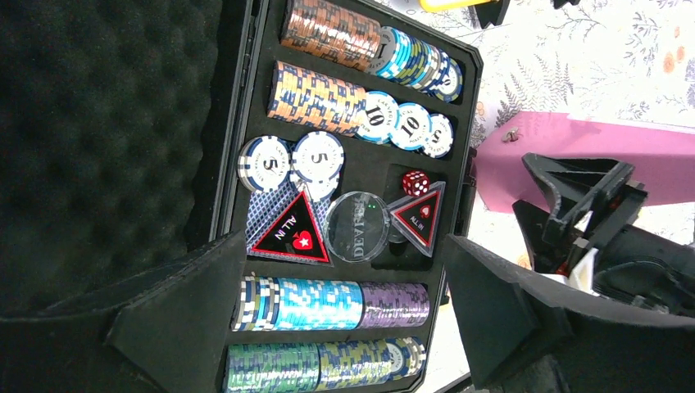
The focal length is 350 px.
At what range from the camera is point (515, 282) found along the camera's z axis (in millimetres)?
90

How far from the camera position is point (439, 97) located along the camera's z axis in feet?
1.033

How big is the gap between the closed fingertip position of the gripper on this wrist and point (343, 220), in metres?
0.128

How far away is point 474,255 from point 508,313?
28mm

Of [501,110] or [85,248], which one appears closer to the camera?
[85,248]

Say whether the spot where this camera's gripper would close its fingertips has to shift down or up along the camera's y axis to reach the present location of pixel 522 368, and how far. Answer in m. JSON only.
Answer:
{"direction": "down", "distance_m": 0.021}

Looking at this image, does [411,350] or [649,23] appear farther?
[649,23]

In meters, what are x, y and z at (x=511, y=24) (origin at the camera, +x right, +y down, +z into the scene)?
(0.192, -0.207, 0.411)

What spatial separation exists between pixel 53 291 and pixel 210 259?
0.131 meters

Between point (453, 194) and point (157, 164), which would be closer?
point (157, 164)

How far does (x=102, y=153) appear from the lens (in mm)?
185

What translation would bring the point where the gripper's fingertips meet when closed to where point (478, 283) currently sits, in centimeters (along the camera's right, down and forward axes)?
(4.3, 0.8, -3.8)

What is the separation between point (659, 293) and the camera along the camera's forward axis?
230 millimetres

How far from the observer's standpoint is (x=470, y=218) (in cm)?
38.9

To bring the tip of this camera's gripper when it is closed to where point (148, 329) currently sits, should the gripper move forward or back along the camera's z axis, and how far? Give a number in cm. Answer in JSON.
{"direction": "back", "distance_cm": 7.0}

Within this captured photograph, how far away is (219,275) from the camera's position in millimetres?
119

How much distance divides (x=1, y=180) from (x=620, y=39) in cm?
69.3

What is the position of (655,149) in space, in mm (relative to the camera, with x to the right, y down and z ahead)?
(240, -40, 273)

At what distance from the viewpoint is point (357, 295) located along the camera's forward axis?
27.9 centimetres

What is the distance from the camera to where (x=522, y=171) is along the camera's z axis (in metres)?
0.353

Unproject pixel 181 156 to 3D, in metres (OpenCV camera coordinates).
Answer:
(-0.105, -0.027, 0.220)

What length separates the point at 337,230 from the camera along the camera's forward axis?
27.5 centimetres

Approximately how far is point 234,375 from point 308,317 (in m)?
0.063

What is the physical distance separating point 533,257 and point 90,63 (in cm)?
34.9

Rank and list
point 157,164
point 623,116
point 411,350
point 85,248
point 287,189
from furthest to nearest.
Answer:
point 623,116 > point 411,350 > point 287,189 > point 157,164 > point 85,248

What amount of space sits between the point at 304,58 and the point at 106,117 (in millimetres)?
133

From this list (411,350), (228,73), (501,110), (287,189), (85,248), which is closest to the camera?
(85,248)
